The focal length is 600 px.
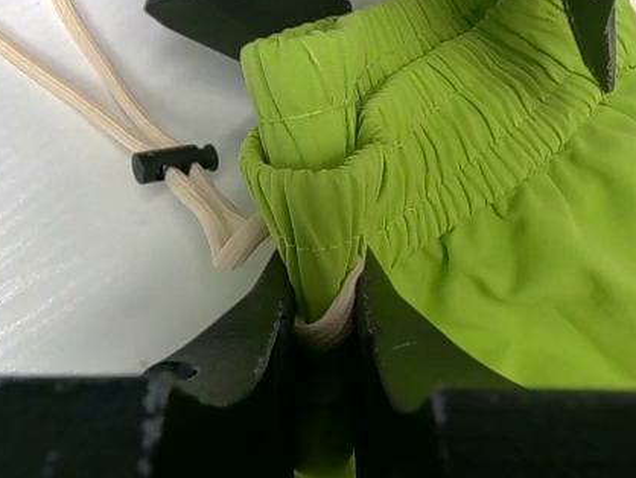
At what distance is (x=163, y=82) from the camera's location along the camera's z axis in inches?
8.47

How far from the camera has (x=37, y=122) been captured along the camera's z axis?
19.5 centimetres

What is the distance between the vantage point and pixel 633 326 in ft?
0.664

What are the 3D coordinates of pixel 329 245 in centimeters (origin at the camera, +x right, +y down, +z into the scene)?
(0.3, 0.1, 11.9)

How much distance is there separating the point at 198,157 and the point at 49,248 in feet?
0.185

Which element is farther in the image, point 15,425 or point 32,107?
point 32,107

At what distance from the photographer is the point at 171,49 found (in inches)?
8.68

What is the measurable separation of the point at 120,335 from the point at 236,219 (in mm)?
52

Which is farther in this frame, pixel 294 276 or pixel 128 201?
pixel 128 201

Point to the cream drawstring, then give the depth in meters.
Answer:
(93, 50), 0.206 meters

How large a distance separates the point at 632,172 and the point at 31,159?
0.215m

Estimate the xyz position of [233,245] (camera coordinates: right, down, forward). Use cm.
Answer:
(-2.7, 0.2, 19.3)

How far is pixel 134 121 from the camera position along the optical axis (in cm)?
20.5

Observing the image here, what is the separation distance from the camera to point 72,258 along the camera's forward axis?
7.30 inches

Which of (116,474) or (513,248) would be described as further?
(513,248)

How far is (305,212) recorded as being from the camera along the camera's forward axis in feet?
0.388

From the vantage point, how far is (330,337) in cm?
10.9
